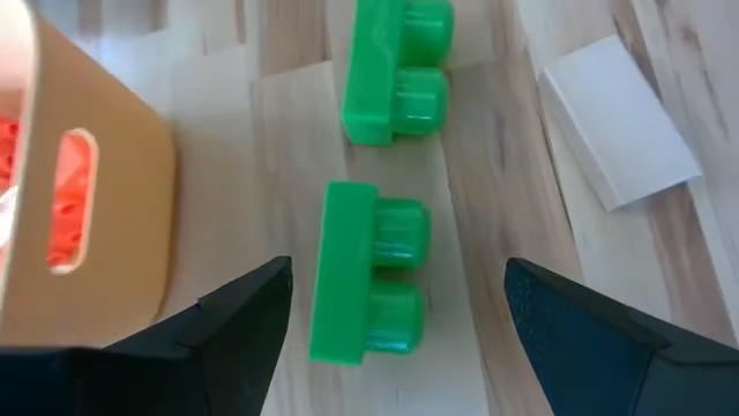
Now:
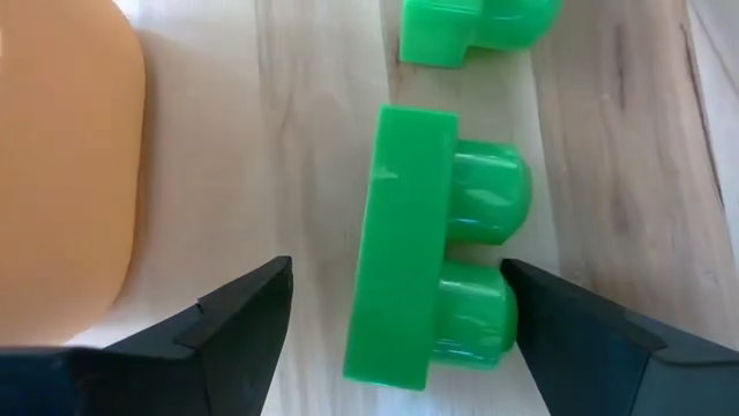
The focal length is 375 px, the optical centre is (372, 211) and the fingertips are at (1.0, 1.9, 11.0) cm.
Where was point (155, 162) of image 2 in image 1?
[183, 212]
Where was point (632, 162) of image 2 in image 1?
[511, 203]
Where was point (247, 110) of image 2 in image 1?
[246, 176]
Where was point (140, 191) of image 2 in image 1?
[173, 233]
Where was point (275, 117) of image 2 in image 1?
[266, 181]
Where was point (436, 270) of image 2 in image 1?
[366, 288]
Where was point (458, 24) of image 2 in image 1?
[376, 127]
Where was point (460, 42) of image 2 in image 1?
[383, 133]
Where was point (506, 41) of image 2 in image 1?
[417, 129]
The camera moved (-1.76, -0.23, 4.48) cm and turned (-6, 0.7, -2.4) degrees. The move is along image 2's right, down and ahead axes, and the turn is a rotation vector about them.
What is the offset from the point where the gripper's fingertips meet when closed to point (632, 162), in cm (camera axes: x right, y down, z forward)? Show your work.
Match in image 1: (511, 203)
Lens distortion: small
Without the rotation = (511, 203) rotated by (6, -0.7, 2.4) degrees = (508, 169)
Shift in x = 508 - 632 = -124 px
Pixels from centre = 508 - 372 = 136 px
Depth = (focal length · move right - pixels from centre · move ahead) / shift = (375 · (-1.76) - 136 · 4.48) / (-124) = (-660 - 609.28) / (-124) = -1269.28 / (-124) = 10.2 cm
Right of the camera = (x - centre x) · depth / focal length = (632 - 372) · 10.2 / 375 = 7.1 cm
Down from the camera = (y - centre y) · depth / focal length = (162 - 211) · 10.2 / 375 = -1.3 cm
From the fingertips = (right, down, depth) - fingertips = (7.1, -1.3, 10.2) - (1.0, 1.9, 11.0) = (6.1, -3.2, -0.8) cm
Would closing now pinch that exact spot? no
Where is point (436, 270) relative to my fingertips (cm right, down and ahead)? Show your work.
Match in image 1: (366, 288)
Lens distortion: small
Without the rotation = (366, 288) rotated by (6, -0.7, 2.4) degrees = (359, 247)
Shift in x = 359 - 436 = -77 px
Pixels from centre = 359 - 372 = -13 px
Depth = (focal length · move right - pixels from centre · move ahead) / shift = (375 · (-1.76) - (-13) · 4.48) / (-77) = (-660 - (-58.24)) / (-77) = -601.76 / (-77) = 7.8 cm
Right of the camera = (x - centre x) · depth / focal length = (436 - 372) · 7.8 / 375 = 1.3 cm
Down from the camera = (y - centre y) · depth / focal length = (270 - 211) · 7.8 / 375 = 1.2 cm
From the fingertips = (right, down, depth) - fingertips = (1.3, 1.2, 7.8) - (1.0, 1.9, 11.0) = (0.3, -0.7, -3.2) cm
Would closing now pinch that exact spot? maybe
